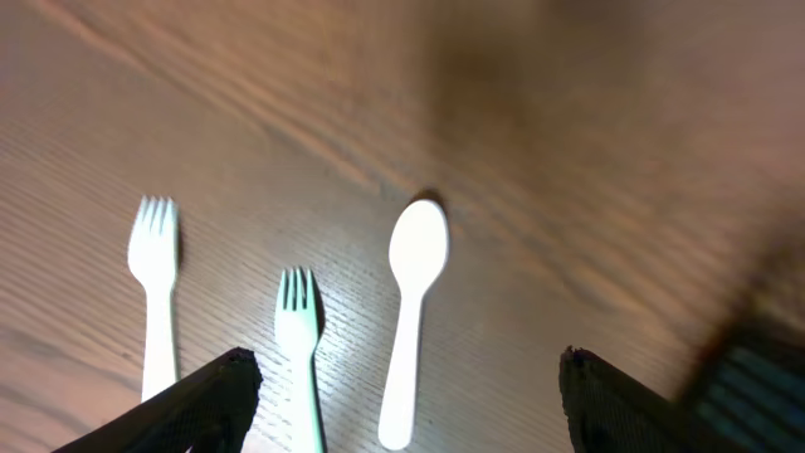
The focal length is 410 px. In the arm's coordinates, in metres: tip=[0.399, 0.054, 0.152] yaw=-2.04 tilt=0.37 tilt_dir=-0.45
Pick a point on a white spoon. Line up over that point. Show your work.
White spoon: at (418, 249)
Spot straight below the gripper: (406, 263)
Gap right in the image ≈ 0.007 m
Gap up in the image ≈ 0.009 m
Image right, in the arm's axes = (cos(yaw), sin(yaw)) = (cos(-2.04), sin(-2.04)) = (-0.452, -0.892)
Image up, in the arm's axes = (-sin(yaw), cos(yaw)) = (0.892, -0.452)
Move = gap right * image right + gap up * image up = 0.007 * (-0.452, -0.892) + 0.009 * (0.892, -0.452) = (0.005, -0.010) m
Target = tip + move = (0.399, 0.054) + (0.005, -0.010) = (0.404, 0.044) m
Distance to move = sqrt(0.005^2 + (-0.010)^2) = 0.011 m
Lined up to begin with (within 0.02 m)? 0.011 < 0.02, so yes
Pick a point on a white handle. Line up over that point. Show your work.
White handle: at (160, 356)
Spot straight below the gripper: (406, 263)
Gap right in the image ≈ -0.157 m
Gap up in the image ≈ -0.063 m
Image right, in the arm's axes = (cos(yaw), sin(yaw)) = (cos(-2.04), sin(-2.04)) = (-0.452, -0.892)
Image up, in the arm's axes = (-sin(yaw), cos(yaw)) = (0.892, -0.452)
Move = gap right * image right + gap up * image up = -0.157 * (-0.452, -0.892) + (-0.063) * (0.892, -0.452) = (0.015, 0.169) m
Target = tip + move = (0.399, 0.054) + (0.015, 0.169) = (0.414, 0.223) m
Distance to move = sqrt(0.015^2 + 0.169^2) = 0.170 m
Lined up to begin with (within 0.02 m)? 0.170 >= 0.02, so no
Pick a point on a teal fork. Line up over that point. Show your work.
Teal fork: at (294, 320)
Spot straight below the gripper: (406, 263)
Gap right in the image ≈ -0.066 m
Gap up in the image ≈ -0.035 m
Image right, in the arm's axes = (cos(yaw), sin(yaw)) = (cos(-2.04), sin(-2.04)) = (-0.452, -0.892)
Image up, in the arm's axes = (-sin(yaw), cos(yaw)) = (0.892, -0.452)
Move = gap right * image right + gap up * image up = -0.066 * (-0.452, -0.892) + (-0.035) * (0.892, -0.452) = (-0.001, 0.075) m
Target = tip + move = (0.399, 0.054) + (-0.001, 0.075) = (0.398, 0.129) m
Distance to move = sqrt((-0.001)^2 + 0.075^2) = 0.075 m
Lined up to begin with (within 0.02 m)? 0.075 >= 0.02, so no
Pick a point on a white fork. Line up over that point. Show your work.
White fork: at (155, 232)
Spot straight below the gripper: (406, 263)
Gap right in the image ≈ -0.151 m
Gap up in the image ≈ 0.017 m
Image right, in the arm's axes = (cos(yaw), sin(yaw)) = (cos(-2.04), sin(-2.04)) = (-0.452, -0.892)
Image up, in the arm's axes = (-sin(yaw), cos(yaw)) = (0.892, -0.452)
Move = gap right * image right + gap up * image up = -0.151 * (-0.452, -0.892) + 0.017 * (0.892, -0.452) = (0.083, 0.127) m
Target = tip + move = (0.399, 0.054) + (0.083, 0.127) = (0.482, 0.181) m
Distance to move = sqrt(0.083^2 + 0.127^2) = 0.152 m
Lined up to begin with (within 0.02 m)? 0.152 >= 0.02, so no
